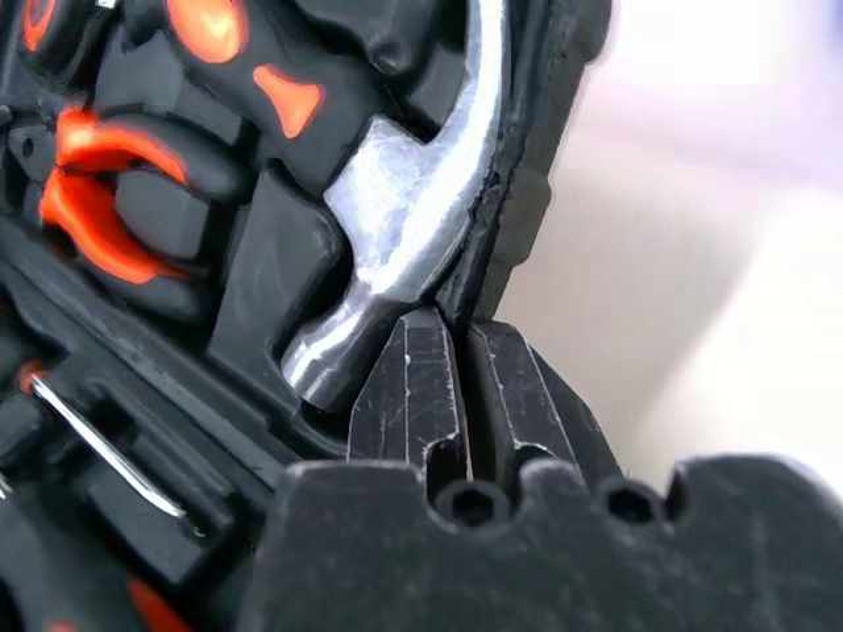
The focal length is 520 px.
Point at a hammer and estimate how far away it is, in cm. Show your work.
Pixel: (402, 198)
Edge pixels: (287, 381), (507, 46)
Size in the image = sqrt((507 - 287)**2 + (381 - 46)**2) = 401 px
Physical size ~ 6.7 cm
Depth = focal length * physical size / size in the image = 520 * 6.7 / 401 = 8.7 cm
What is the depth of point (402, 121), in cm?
8.7
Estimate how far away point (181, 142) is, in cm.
10.7
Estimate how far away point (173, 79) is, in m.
0.112
